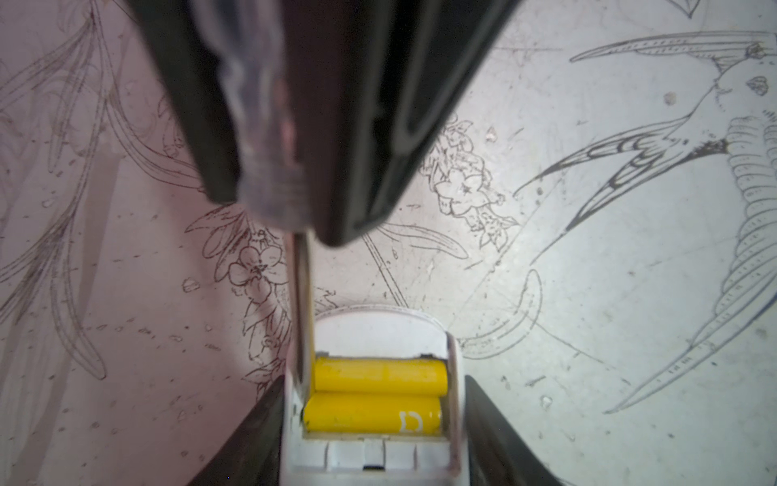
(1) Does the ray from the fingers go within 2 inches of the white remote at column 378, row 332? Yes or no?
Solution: yes
